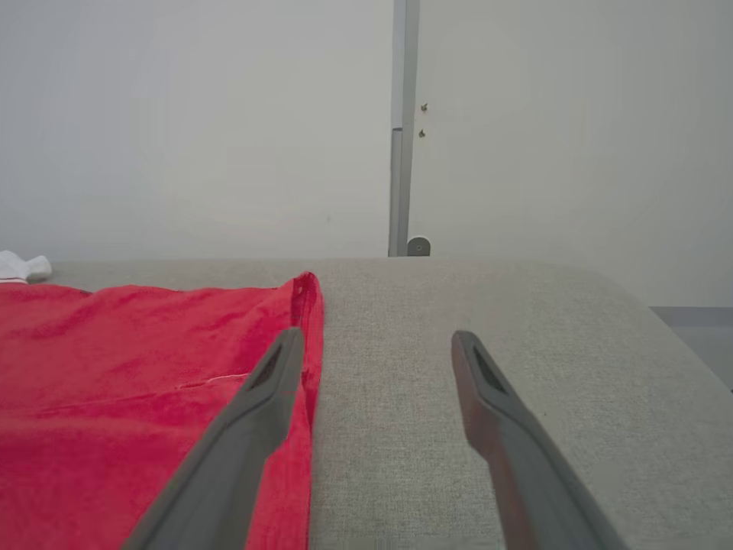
Is the point at (426,391) set back farther from the camera than the point at (635,214)?

No.

distance camera the point at (334,134)

Maybe 20.2 inches.

How far apart are the point at (635,214) and the point at (334,134) in real space, point to point?

Approximately 20.7 inches.

Judging from the image, how far is the point at (402,435) from the point at (134,114)?

Around 20.1 inches.

Depth of the point at (402,435) from the viewer?

That's 8.6 inches.

Determine whether the point at (443,501) is located at a distance greater than 10 inches from the camera.

No.

